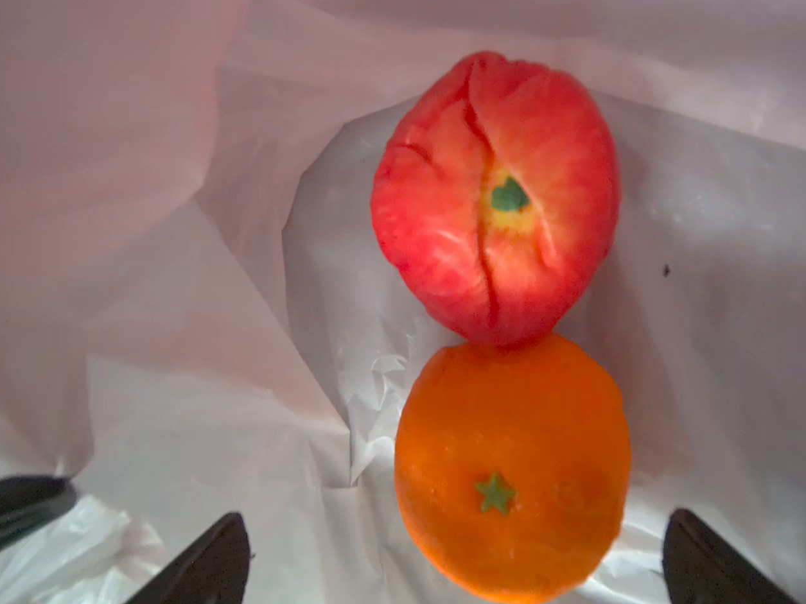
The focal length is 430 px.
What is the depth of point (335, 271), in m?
0.187
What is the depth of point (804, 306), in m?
0.135
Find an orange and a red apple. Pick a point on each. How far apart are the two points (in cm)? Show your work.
Orange: pixel (511, 450), depth ≈ 10.9 cm
Red apple: pixel (498, 180), depth ≈ 10.7 cm
Difference across the image ≈ 6.3 cm
Depth difference = 10.9 - 10.7 = 0.2 cm
Distance = sqrt(difference across the image^2 + depth difference^2) = sqrt(6.3^2 + 0.2^2) = 6.3 cm
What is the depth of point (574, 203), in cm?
10.6
